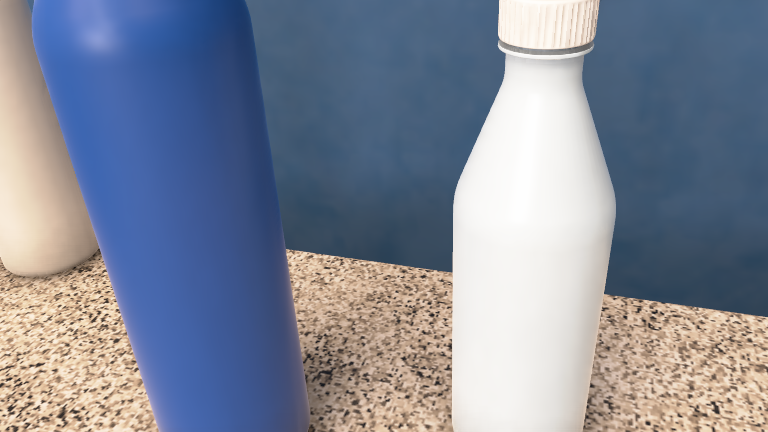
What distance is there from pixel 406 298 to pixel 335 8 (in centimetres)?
33.1

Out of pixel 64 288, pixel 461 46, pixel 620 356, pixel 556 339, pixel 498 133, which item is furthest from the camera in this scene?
pixel 461 46

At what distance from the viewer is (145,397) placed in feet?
1.21

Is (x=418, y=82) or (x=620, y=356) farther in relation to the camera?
(x=418, y=82)

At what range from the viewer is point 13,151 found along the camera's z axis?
428 mm

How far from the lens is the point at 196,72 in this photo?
0.21 metres

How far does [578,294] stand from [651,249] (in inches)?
17.55

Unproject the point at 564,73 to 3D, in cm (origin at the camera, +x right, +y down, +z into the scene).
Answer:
(6.4, -5.0, 22.6)

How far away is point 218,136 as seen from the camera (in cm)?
22.8

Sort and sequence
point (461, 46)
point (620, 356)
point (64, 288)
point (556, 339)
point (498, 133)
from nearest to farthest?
1. point (498, 133)
2. point (556, 339)
3. point (620, 356)
4. point (64, 288)
5. point (461, 46)

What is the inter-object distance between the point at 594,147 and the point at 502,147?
3.5 cm

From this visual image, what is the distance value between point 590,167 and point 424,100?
425 millimetres

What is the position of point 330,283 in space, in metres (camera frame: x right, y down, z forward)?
(-0.038, 0.048, 0.454)

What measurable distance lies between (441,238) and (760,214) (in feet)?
1.03

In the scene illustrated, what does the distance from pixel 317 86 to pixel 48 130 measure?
0.976ft

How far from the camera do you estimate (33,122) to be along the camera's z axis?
16.93 inches

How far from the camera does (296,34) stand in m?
0.66

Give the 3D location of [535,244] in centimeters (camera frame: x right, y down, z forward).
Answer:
(5.7, 1.1, 24.0)

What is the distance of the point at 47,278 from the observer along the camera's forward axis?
1.564 feet

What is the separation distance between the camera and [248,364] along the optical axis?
0.28 meters

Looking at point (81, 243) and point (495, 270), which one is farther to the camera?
point (81, 243)

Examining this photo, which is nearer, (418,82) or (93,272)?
(93,272)

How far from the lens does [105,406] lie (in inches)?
14.29
